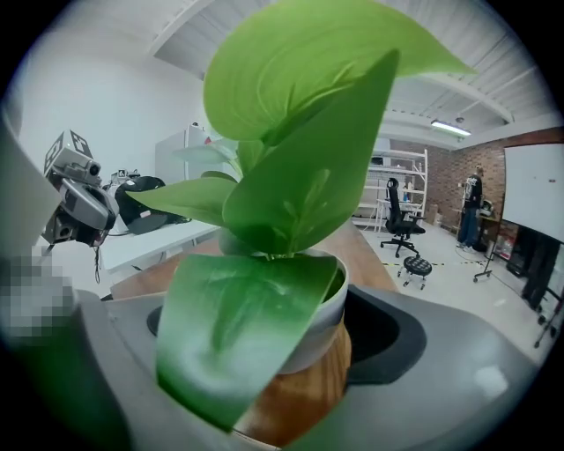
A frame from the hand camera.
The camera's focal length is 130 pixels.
How far from the camera would you say the point at (180, 118) is? Reply in plain English. -> Maybe 117.1 centimeters.
Quick one: depth of the point at (357, 265)? Reply in plain English. -> The depth is 29.5 centimeters.
Identify the one closer to the camera: the point at (389, 254) or the point at (363, 281). Reply in plain English. -> The point at (363, 281) is nearer.
Which one is closer up, the point at (161, 223) or the point at (393, 137)? Reply in plain English. -> It looks like the point at (161, 223) is nearer.
How far away from the viewer does the point at (388, 119) sit? Reply in plain English. -> Close to 202.9 centimeters.
